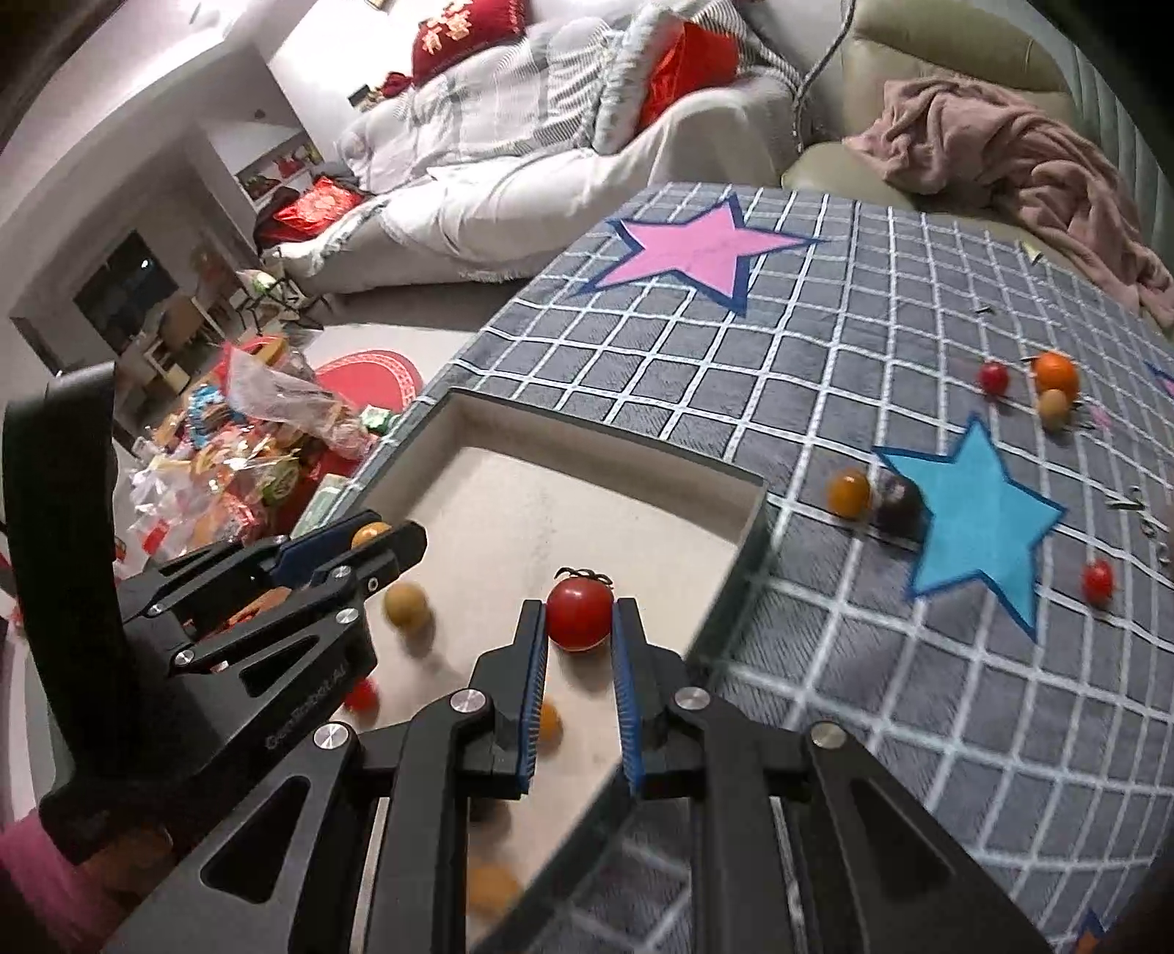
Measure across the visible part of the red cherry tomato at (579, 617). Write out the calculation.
Physical span ≈ 2.0 cm
Endpoints: (579, 575), (579, 651)
Span in the image = 651 − 575 = 76 px
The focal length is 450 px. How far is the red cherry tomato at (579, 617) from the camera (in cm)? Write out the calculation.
Distance = focal length × physical span / span in the image = 450 × 2.0 / 76 = 11.8 cm
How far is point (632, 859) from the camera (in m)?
0.139
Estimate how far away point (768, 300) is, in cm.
29.0
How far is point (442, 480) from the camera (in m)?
0.285
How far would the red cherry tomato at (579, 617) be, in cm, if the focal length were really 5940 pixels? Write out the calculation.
Distance = focal length × physical span / span in the image = 5940 × 2.0 / 76 = 156.3 cm
